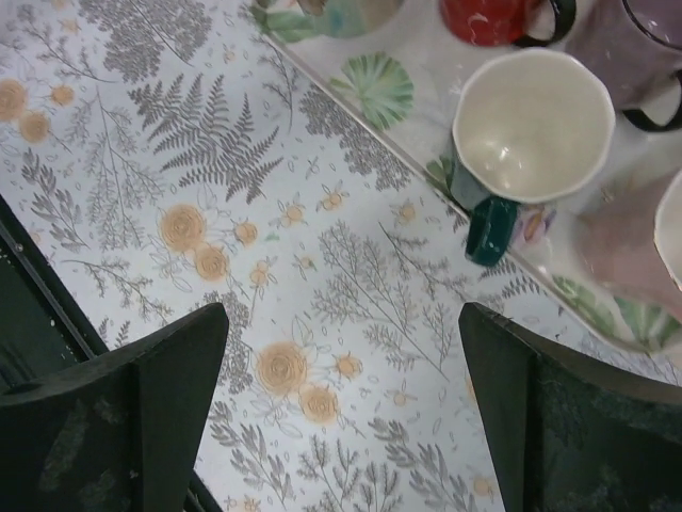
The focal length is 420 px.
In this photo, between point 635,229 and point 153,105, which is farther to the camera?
point 153,105

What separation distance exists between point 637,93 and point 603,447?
1.029 ft

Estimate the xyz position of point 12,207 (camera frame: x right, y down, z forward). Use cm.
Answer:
(-30.3, -4.8, 37.6)

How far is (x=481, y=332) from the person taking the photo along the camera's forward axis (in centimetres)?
12.8

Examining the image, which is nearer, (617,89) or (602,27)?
(602,27)

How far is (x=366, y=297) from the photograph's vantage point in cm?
34.0

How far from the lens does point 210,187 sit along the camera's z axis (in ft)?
1.183

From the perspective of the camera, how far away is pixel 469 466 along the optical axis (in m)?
0.321

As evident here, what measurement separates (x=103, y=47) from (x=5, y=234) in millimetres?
193

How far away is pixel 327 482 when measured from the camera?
1.079 ft

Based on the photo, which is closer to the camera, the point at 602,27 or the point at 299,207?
the point at 602,27

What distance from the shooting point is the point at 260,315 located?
34.6cm

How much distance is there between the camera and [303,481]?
0.331 m

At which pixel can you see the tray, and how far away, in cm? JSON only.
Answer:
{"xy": [384, 91], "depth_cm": 34.9}

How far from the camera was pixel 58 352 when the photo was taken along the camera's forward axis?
357mm

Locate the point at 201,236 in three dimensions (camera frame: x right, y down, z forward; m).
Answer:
(-0.123, -0.021, 0.357)

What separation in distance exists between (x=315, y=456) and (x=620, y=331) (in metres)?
0.256

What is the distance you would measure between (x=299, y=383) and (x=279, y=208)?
0.477 ft
